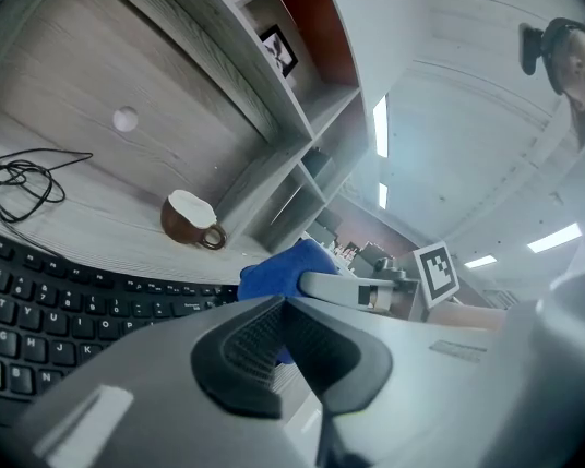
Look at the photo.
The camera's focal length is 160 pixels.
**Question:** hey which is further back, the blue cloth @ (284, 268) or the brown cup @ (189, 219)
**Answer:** The brown cup lies farther out.

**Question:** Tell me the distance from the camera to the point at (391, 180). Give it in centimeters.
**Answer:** It's 332.8 centimetres away.

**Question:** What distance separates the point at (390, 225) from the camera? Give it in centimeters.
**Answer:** The depth is 450.2 centimetres.

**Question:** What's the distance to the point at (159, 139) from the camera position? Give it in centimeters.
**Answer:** About 24.5 centimetres.

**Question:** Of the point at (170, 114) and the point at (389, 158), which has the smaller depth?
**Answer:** Closer: the point at (170, 114)

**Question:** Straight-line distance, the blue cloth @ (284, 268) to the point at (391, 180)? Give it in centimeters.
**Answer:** It comes to 406.7 centimetres.

